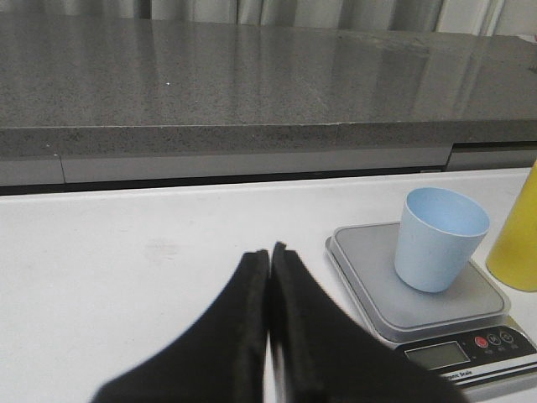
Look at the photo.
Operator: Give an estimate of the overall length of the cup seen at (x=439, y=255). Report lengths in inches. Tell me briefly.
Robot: A ruler laid along the cup seen at (x=439, y=255) would read about 4.0 in.
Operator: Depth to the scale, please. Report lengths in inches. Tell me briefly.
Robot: The scale appears at a camera distance of 15.2 in.
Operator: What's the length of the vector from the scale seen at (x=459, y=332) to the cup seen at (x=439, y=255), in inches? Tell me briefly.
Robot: Straight-line distance, the scale seen at (x=459, y=332) to the cup seen at (x=439, y=255): 3.1 in.
